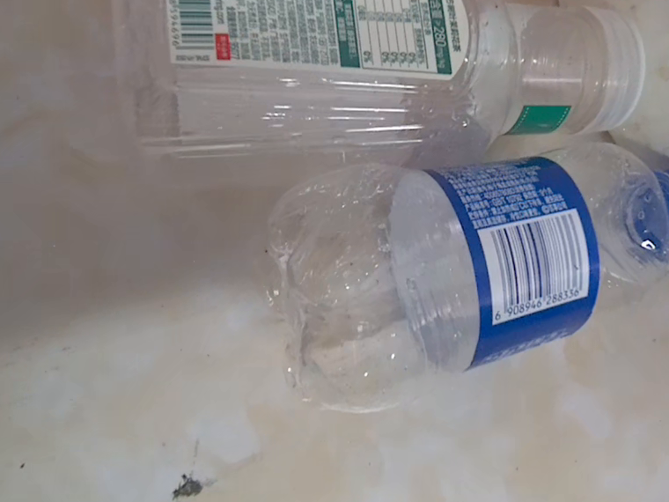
A string stretched from the green-and-white label at (312, 35) to the surface at (566, 387) would measure 15 cm.
The range from the camera to the blue-labelled bottle at (478, 262) is 15 cm.
Comparing the surface at (587, 458) with the green-and-white label at (312, 35), the object at greater depth is the surface at (587, 458).
